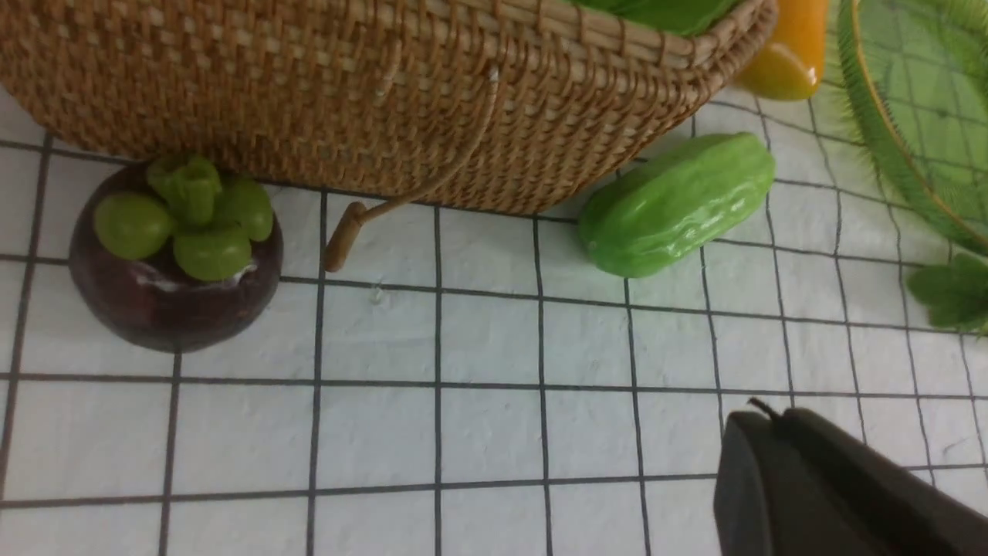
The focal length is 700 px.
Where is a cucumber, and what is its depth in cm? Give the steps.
Location: (679, 205)
Opposite edges: (653, 159), (702, 244)
Apparent span = √((702 − 653)² + (244 − 159)²) = 98 px
True span ≈ 4.6 cm
Depth = focal length × true span / apparent span = 700 × 4.6 / 98 = 32.9 cm
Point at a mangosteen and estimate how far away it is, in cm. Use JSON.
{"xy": [173, 254], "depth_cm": 21.1}
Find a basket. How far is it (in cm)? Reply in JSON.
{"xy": [386, 93], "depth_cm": 21.3}
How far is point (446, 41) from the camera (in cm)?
19.4
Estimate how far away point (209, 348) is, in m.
0.261
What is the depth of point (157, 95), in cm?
21.9
